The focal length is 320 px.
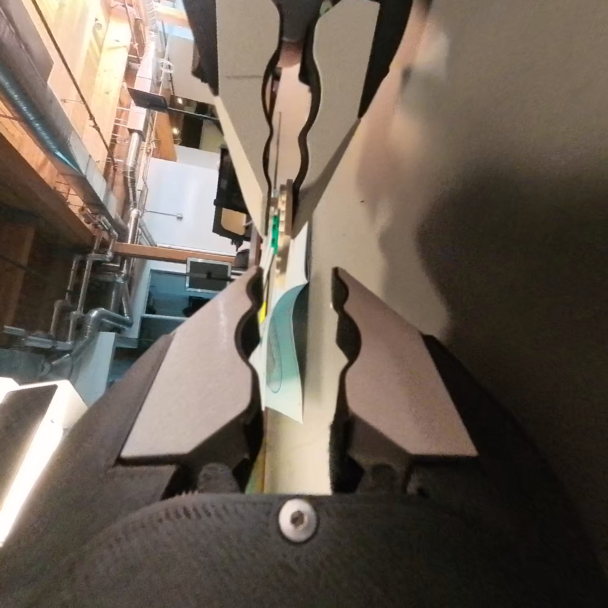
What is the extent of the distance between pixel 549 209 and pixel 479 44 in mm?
68

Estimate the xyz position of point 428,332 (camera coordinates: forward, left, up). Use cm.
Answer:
(11.5, -4.5, -1.0)

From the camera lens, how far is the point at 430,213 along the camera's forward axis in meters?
0.122

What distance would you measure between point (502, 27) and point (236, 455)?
140 mm

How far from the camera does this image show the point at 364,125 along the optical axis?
0.196 m

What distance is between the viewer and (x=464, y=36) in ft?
0.369

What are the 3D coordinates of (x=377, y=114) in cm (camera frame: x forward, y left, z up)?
(17.7, -4.1, 10.6)

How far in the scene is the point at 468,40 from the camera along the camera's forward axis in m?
0.110

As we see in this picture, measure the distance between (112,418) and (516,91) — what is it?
13.2 cm

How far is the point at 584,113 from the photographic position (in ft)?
0.231

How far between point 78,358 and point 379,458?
5.602 meters

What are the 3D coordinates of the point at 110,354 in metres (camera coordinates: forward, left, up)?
(4.676, 2.859, -0.751)

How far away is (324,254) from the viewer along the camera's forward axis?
0.828 ft

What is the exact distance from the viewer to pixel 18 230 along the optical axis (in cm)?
366.0

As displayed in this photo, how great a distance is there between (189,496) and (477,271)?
0.093 meters

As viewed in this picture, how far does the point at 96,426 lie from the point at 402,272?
117 mm

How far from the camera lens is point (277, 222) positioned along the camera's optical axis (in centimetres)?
14.6

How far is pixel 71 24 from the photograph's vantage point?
13.939ft
